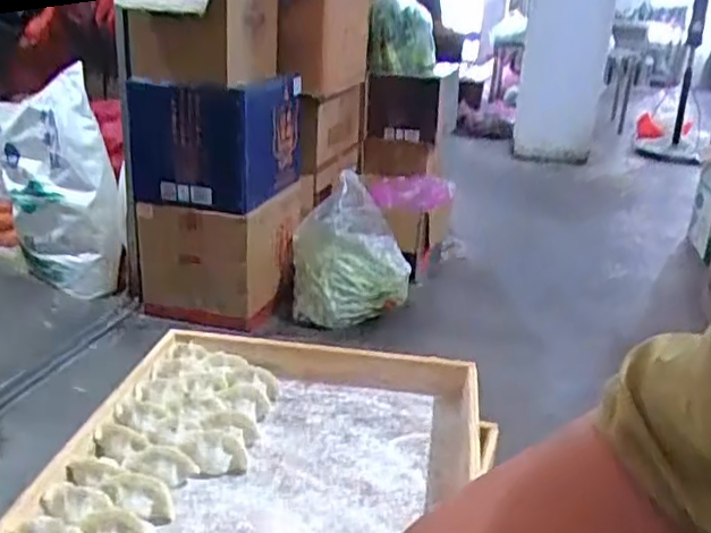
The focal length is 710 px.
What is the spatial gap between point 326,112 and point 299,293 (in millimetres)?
410

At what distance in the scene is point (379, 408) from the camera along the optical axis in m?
0.734

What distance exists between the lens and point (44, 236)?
1.713 meters

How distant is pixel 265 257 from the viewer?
166.0 centimetres

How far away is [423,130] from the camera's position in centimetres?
212.6

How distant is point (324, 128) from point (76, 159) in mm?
618

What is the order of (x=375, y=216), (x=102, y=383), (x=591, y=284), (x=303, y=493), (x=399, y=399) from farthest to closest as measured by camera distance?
(x=591, y=284) > (x=375, y=216) > (x=102, y=383) > (x=399, y=399) > (x=303, y=493)

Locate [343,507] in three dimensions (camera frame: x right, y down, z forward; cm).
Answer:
(-1.0, 20.2, 59.6)

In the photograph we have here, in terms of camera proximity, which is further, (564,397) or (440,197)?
(440,197)

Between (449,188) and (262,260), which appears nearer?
(262,260)

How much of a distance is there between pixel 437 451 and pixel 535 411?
99.7 cm

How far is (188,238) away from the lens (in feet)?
5.280

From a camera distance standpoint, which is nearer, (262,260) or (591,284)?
(262,260)

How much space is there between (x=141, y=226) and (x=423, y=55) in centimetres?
111.0

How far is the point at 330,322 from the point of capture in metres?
1.648

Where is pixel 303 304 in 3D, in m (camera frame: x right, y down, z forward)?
(-0.117, 0.085, 1.597)

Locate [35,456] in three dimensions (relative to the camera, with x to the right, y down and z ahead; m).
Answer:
(-0.557, 0.331, 1.252)

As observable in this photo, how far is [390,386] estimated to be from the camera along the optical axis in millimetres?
763

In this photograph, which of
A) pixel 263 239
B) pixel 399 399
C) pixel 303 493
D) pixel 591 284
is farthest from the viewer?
pixel 591 284

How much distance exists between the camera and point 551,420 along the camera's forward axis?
5.373ft

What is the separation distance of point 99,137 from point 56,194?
215 millimetres

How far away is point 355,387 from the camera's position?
75.4 cm

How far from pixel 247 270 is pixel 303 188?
0.776ft
